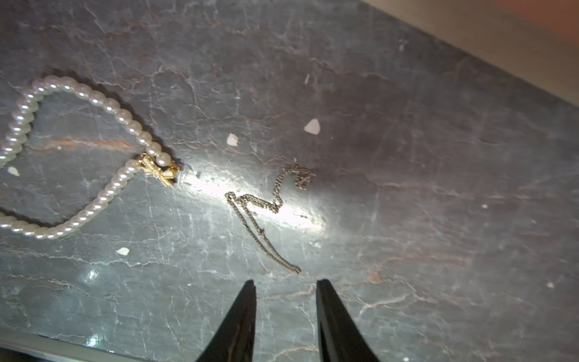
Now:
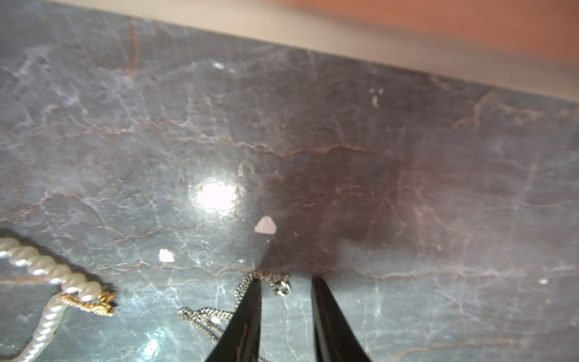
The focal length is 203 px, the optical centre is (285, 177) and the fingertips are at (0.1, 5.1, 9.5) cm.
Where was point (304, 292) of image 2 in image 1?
[325, 190]
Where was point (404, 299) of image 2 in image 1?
[394, 207]
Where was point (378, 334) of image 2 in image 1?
[370, 239]
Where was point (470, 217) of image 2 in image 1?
[445, 145]
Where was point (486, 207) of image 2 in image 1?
[455, 138]
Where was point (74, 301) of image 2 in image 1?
[151, 163]
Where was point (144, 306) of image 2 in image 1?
[198, 185]
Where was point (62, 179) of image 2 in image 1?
[178, 59]
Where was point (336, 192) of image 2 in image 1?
[365, 108]
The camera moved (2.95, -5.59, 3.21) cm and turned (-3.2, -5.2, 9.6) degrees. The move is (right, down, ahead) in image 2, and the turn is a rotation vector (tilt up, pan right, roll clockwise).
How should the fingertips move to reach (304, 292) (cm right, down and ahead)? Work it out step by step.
Same point in image 1: (325, 190)
Lens distortion: small
Without the rotation = (325, 190) rotated by (3.2, 5.2, -9.6) degrees = (345, 170)
Shift in y = 170 − 292 = -122 px
Pixels from centre = 170 − 177 = -7 px
Depth = (focal length × move down − pixels from centre × move ahead) / shift = (203 × (-5.59) − (-7) × 3.21) / (-122) = (-1134.77 − (-22.47)) / (-122) = -1112.3 / (-122) = 9.1 cm
Right of the camera ≈ 0.8 cm
Down from the camera ≈ 4.8 cm
From the fingertips = (right, down, depth) − fingertips = (0.8, 4.8, 9.1) − (0.1, 5.1, 9.5) = (0.7, -0.3, -0.4) cm
If I closed now, would that point be between the fingertips? yes
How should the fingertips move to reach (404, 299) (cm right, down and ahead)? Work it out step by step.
Same point in image 1: (394, 207)
Lens distortion: small
Without the rotation = (394, 207) rotated by (3.2, 5.2, -9.6) degrees = (421, 176)
Shift in y = 176 − 299 = -123 px
Pixels from centre = 176 − 177 = -1 px
Depth = (focal length × move down − pixels from centre × move ahead) / shift = (203 × (-5.59) − (-1) × 3.21) / (-123) = (-1134.77 − (-3.21)) / (-123) = -1131.56 / (-123) = 9.2 cm
Right of the camera ≈ 5.4 cm
Down from the camera ≈ 5.2 cm
From the fingertips = (right, down, depth) − fingertips = (5.4, 5.2, 9.2) − (0.1, 5.1, 9.5) = (5.3, 0.1, -0.3) cm
If I closed now, would that point be between the fingertips? no
